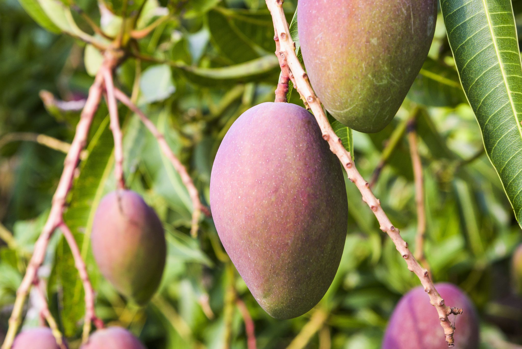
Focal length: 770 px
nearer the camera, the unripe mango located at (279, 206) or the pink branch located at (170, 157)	the unripe mango
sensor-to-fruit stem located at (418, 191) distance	59.8 cm
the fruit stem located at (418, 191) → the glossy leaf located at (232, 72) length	17.1 cm
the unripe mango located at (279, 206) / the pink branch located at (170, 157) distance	16.2 cm
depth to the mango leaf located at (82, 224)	60.3 cm
